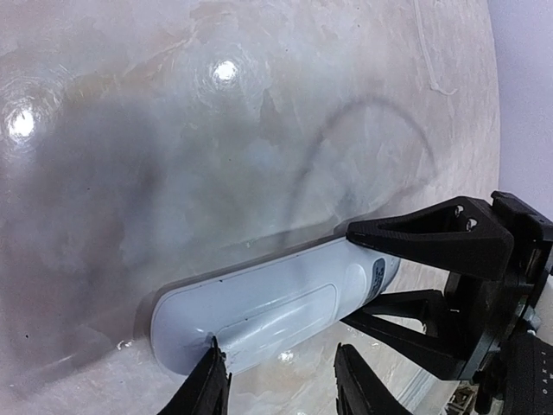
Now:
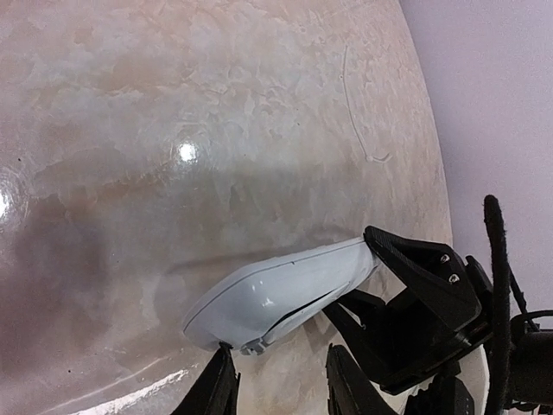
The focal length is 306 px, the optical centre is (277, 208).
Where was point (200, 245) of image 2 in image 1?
[214, 167]
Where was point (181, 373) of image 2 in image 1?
hidden
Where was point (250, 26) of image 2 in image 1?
out of view
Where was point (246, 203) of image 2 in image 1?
[284, 114]
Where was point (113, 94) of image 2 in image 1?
out of view
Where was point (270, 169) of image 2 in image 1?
[319, 73]
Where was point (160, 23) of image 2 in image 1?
out of view
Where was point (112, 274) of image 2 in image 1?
[81, 206]
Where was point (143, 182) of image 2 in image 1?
[133, 75]
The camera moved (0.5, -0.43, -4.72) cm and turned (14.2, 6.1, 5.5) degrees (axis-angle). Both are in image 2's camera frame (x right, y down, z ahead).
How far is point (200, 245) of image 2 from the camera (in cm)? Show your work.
Same point in image 1: (214, 167)
Lens distortion: small
Without the rotation = (214, 167) rotated by (-14.2, -6.1, -5.5) degrees = (179, 251)
Parallax in x = 179 - 200 = -21 px
Pixels from centre = 179 - 277 = -98 px
Depth = (focal length × move right - pixels from centre × move ahead) / parallax = (306 × 0.5 - (-98) × (-4.72)) / (-21) = (153 - 462.56) / (-21) = -309.56 / (-21) = 14.7 cm
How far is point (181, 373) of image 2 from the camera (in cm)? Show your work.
Same point in image 1: hidden, so can't triangulate
Depth ≈ 13.5 cm
